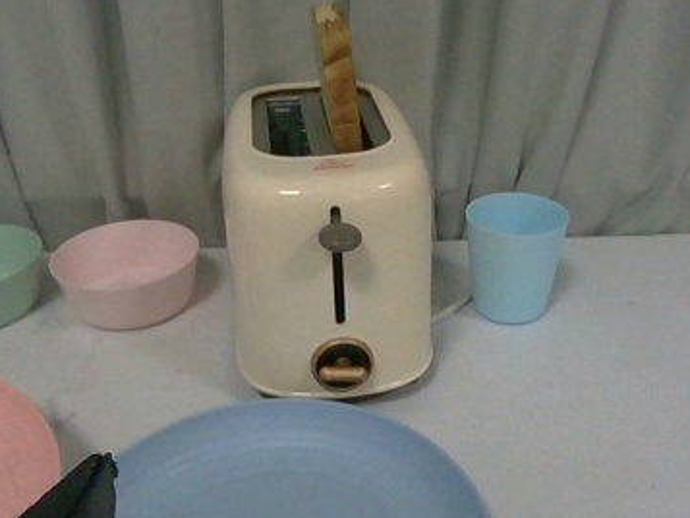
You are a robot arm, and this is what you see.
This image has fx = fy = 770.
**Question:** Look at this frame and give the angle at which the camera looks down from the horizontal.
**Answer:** 28°

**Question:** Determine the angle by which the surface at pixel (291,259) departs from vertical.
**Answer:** 4°

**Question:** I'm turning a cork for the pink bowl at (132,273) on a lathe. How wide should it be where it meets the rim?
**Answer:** 4 in

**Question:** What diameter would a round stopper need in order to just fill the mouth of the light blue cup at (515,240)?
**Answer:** 3 in

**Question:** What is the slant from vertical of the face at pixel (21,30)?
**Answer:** 4°

